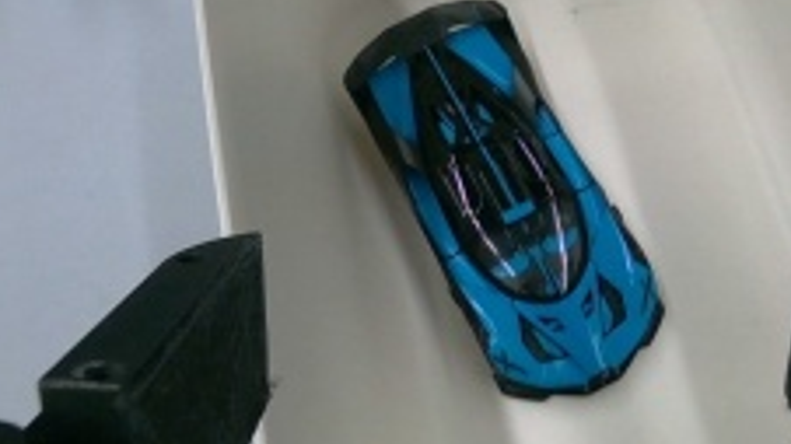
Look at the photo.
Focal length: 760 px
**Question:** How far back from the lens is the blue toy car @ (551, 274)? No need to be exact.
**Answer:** 0.27 meters.

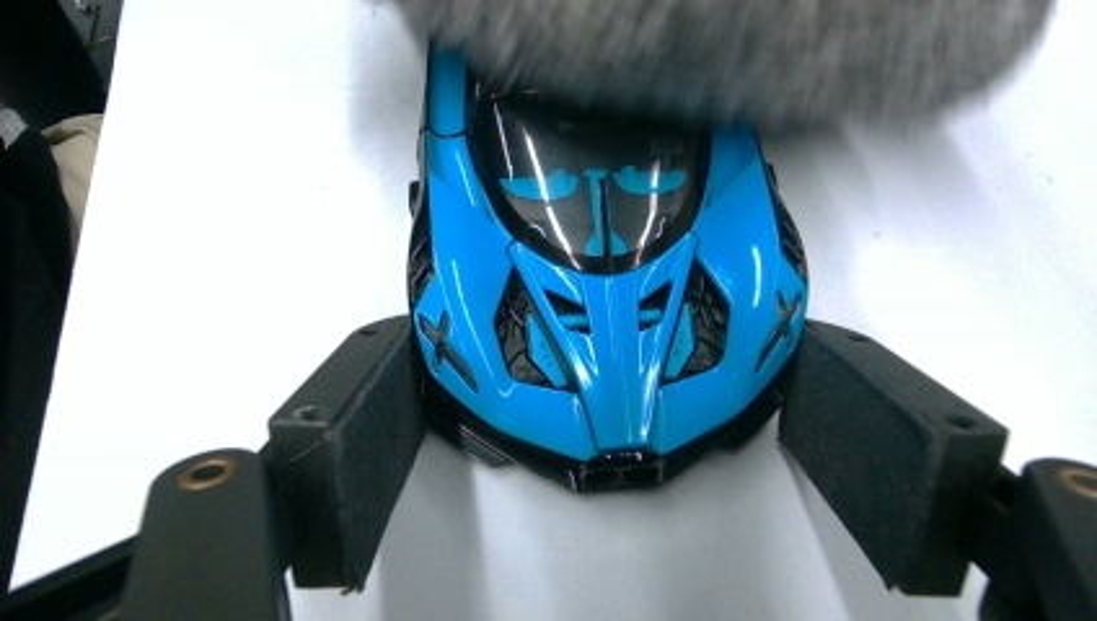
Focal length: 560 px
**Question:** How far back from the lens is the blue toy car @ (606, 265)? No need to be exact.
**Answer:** 0.08 meters.

